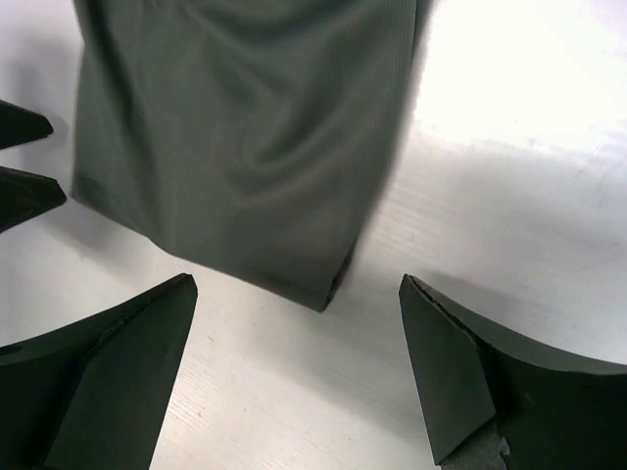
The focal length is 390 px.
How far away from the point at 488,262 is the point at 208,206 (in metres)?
0.152

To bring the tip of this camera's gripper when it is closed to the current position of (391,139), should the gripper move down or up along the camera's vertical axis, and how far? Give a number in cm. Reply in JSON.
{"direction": "up", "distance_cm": 6.2}

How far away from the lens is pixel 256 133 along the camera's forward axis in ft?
0.651

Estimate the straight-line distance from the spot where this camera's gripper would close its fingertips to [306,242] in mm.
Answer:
54

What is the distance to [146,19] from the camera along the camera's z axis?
0.696 feet

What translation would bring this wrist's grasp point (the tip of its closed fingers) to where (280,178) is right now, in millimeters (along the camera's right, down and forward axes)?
(-11, -49, 49)

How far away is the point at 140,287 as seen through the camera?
0.868 feet

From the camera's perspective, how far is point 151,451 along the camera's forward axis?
0.361 feet

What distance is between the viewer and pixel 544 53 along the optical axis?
0.469ft

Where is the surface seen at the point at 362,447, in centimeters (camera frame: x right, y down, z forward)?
(2.8, 11.7, 21.5)

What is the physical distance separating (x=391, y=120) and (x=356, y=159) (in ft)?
0.076

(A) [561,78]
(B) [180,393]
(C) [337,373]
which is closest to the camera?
(A) [561,78]

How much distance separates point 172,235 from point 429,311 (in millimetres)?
177

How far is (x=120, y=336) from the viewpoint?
0.299 ft

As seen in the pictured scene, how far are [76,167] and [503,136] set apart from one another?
26.6cm

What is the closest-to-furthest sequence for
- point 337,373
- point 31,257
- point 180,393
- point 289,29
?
point 289,29
point 337,373
point 180,393
point 31,257

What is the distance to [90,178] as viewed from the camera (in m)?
0.260

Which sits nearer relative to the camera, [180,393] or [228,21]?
[228,21]

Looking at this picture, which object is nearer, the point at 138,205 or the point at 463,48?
the point at 463,48

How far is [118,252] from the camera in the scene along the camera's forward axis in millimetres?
267

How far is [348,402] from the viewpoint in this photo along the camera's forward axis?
212mm

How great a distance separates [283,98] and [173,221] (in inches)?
4.11

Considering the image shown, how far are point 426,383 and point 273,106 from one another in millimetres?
144

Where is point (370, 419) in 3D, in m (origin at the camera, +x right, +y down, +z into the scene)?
(0.031, 0.098, 0.208)

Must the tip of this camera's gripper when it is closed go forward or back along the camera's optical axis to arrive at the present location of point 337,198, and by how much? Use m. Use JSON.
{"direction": "forward", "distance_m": 0.039}

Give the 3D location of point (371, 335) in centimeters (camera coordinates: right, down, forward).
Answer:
(3.0, 4.9, 19.7)

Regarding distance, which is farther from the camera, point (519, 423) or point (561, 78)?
point (561, 78)
